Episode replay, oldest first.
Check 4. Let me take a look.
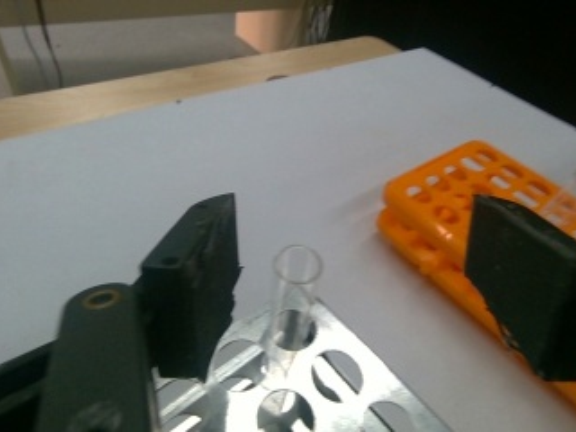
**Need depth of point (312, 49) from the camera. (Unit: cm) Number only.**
57.4

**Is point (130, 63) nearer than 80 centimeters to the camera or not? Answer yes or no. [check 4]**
no

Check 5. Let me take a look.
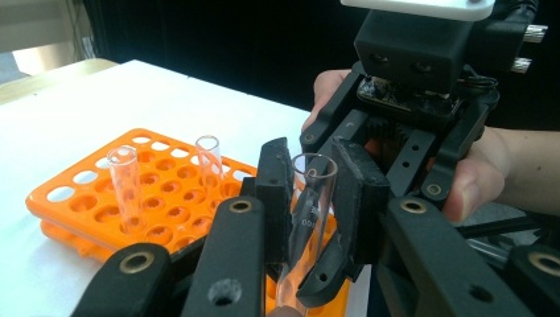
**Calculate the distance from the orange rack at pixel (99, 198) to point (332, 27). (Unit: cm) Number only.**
92.9

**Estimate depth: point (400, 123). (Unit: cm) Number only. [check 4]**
41.2

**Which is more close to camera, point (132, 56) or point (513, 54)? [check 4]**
point (513, 54)

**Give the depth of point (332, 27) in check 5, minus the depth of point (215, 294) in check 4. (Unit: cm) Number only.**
87.2

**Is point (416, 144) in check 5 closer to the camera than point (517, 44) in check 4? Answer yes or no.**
yes

